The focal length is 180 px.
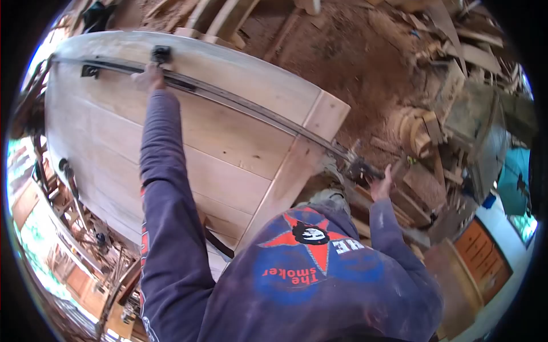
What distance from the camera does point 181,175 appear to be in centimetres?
25.6

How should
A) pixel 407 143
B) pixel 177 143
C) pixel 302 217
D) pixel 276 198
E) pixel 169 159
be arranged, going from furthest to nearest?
pixel 407 143 → pixel 276 198 → pixel 302 217 → pixel 177 143 → pixel 169 159

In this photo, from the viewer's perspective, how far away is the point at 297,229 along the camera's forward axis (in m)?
0.35

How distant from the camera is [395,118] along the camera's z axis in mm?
1104

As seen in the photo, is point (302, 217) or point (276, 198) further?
point (276, 198)

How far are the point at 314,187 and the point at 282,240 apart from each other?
338 millimetres

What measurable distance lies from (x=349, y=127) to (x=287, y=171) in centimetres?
95.3

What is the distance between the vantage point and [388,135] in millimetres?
1156

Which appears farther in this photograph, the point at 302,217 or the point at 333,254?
the point at 302,217

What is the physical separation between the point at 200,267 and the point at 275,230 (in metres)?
0.18

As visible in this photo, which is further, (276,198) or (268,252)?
(276,198)

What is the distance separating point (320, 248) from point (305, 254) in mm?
30

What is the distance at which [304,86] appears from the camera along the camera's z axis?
40.5cm

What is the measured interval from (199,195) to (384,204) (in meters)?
0.63

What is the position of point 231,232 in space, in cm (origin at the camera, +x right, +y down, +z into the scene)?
(-16.8, 22.0, 62.7)

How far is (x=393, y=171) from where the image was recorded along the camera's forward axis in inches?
49.21

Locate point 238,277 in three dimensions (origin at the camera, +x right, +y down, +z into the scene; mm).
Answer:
(-52, 142, 209)

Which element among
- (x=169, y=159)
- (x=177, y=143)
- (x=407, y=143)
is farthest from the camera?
(x=407, y=143)

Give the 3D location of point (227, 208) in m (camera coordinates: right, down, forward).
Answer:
(-0.166, 0.116, 0.582)

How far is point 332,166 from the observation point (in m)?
0.73

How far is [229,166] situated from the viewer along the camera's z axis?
1.680ft

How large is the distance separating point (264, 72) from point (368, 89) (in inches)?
44.20

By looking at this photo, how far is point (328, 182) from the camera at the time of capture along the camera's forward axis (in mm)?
604
